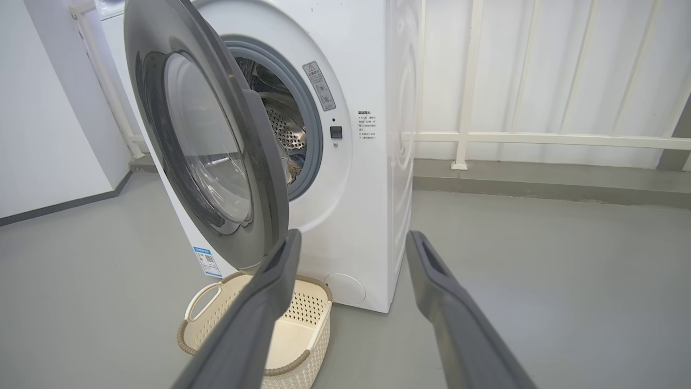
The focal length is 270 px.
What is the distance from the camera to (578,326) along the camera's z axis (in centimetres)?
56.4

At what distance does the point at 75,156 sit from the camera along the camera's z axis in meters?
1.341

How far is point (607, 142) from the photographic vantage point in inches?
39.74

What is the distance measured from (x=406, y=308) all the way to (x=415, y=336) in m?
0.080

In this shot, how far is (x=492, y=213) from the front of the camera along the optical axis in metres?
1.021

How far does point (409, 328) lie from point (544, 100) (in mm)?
1045

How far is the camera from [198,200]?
23.04 inches

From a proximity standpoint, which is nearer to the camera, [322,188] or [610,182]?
[322,188]

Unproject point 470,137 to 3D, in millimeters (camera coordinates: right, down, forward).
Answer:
(541, -242, 1140)

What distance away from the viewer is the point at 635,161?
1.066 metres

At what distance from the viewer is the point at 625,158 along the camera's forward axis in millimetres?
1071

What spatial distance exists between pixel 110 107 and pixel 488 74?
1.980 m

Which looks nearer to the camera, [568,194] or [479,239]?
[479,239]

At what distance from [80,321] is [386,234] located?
0.886 metres

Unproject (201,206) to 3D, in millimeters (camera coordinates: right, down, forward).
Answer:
(-315, 28, 581)

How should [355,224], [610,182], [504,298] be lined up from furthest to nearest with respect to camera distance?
[610,182] > [504,298] > [355,224]

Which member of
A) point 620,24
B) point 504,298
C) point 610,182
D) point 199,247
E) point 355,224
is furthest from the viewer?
point 610,182

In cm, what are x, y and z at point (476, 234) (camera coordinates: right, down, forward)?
(45.0, 14.0, 90.7)

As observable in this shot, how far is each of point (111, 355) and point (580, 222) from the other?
1.446 m

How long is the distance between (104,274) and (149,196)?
2.164 ft

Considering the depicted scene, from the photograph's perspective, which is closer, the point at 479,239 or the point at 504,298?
the point at 504,298

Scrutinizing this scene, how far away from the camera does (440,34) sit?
40.97 inches

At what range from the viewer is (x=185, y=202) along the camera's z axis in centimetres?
59.0
